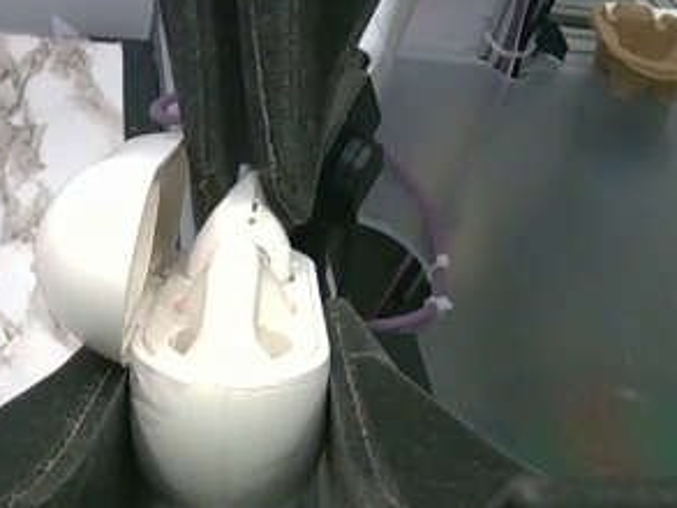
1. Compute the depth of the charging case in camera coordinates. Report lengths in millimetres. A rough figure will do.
104 mm
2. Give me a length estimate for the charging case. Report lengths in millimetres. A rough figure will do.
46 mm
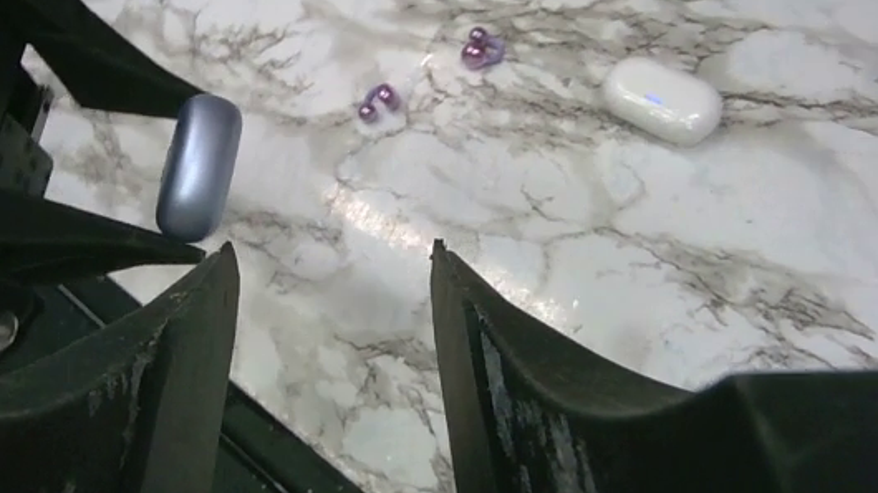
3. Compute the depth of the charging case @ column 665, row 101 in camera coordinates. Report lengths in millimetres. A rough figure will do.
363 mm
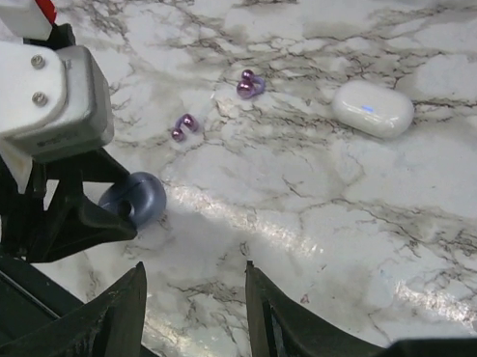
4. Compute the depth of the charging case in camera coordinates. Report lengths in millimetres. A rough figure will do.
309 mm
